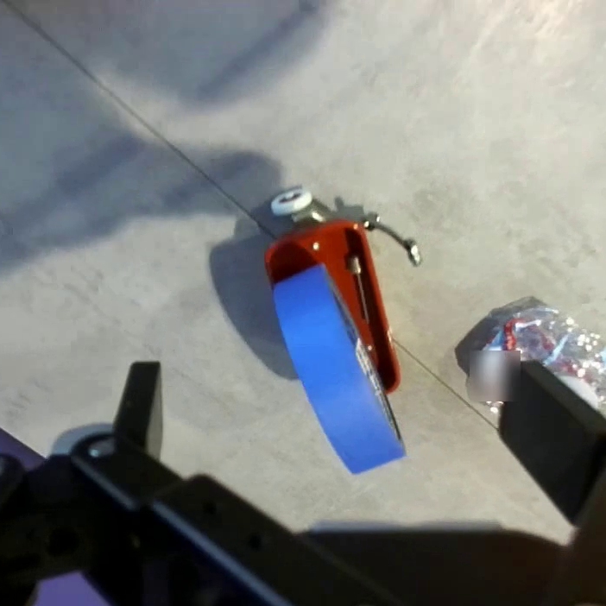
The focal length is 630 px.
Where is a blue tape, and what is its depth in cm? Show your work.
Pixel: (337, 374)
Opposite edges: (292, 276), (378, 465)
Size in pixels = √((378 - 292)² + (465 - 276)²) = 208 px
Actual size ≈ 8.9 cm
Depth = focal length × actual size / size in pixels = 630 × 8.9 / 208 = 27.0 cm
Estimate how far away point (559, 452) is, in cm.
13.3
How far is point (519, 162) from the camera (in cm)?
31.3
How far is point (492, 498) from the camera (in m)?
0.409
